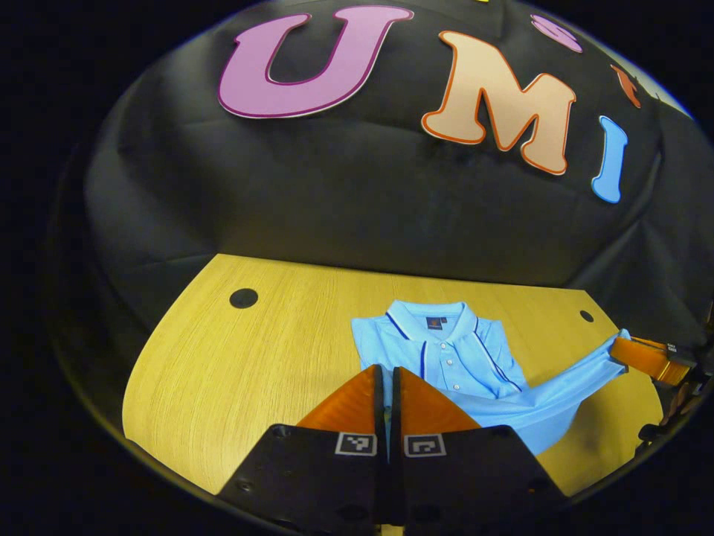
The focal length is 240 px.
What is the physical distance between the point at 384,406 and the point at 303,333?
0.261 meters

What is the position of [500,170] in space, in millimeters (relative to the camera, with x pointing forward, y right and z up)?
(314, 234, 189)

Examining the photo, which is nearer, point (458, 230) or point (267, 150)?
point (267, 150)

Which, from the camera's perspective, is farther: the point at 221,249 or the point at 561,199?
the point at 221,249

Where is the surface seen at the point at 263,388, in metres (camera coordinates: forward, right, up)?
(0.243, -0.121, -0.165)

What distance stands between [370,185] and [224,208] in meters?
0.271

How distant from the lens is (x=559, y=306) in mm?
429

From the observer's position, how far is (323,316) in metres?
0.371

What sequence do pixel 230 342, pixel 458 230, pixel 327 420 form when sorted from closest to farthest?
pixel 327 420, pixel 230 342, pixel 458 230

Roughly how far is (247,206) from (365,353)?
33.8 centimetres

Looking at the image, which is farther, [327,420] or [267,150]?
[267,150]

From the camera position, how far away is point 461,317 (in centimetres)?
36.8

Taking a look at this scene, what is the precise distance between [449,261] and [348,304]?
9.06 inches

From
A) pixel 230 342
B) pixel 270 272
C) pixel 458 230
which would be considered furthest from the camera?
pixel 270 272

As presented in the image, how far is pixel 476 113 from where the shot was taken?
0.825 ft

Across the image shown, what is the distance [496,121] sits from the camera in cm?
25.5

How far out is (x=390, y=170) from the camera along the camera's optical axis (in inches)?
13.20

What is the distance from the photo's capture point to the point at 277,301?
388 mm

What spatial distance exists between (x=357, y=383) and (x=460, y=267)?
1.388 feet

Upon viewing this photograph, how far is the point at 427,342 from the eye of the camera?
0.325 metres

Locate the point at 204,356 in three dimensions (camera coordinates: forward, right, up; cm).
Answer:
(26.6, -22.3, -13.7)

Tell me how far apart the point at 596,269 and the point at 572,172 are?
43.9 cm

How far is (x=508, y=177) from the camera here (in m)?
0.320
